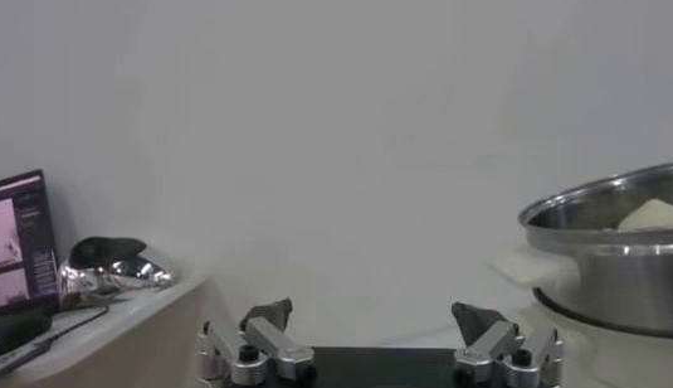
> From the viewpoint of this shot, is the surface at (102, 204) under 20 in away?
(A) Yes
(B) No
B
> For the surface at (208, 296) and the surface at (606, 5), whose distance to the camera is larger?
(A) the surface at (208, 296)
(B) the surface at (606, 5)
A
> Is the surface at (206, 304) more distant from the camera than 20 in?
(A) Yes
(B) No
A
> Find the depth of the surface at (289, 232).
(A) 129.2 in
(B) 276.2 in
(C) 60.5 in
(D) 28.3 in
D
